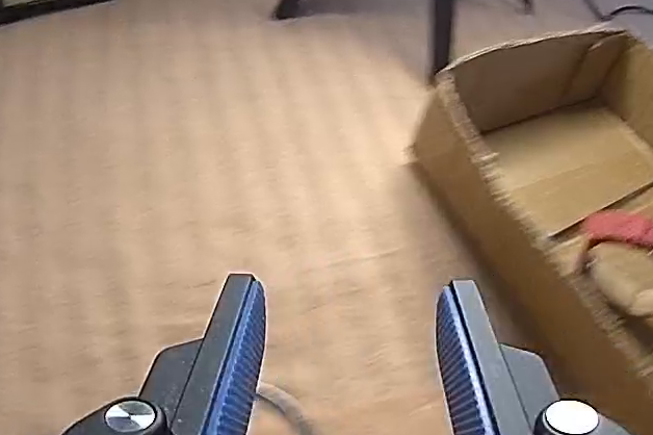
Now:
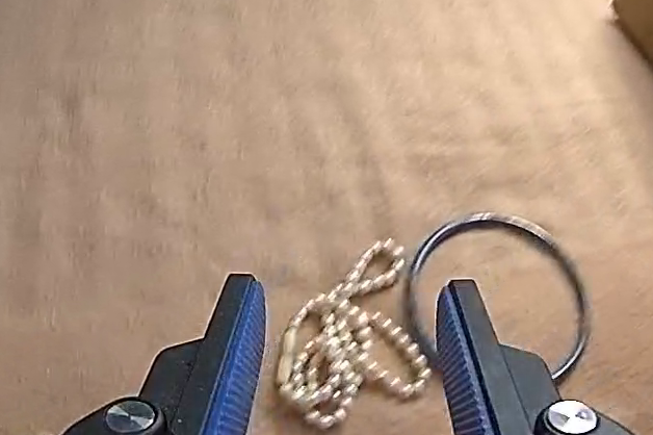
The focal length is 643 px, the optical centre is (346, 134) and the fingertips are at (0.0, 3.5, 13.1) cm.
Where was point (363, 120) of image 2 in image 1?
[126, 292]
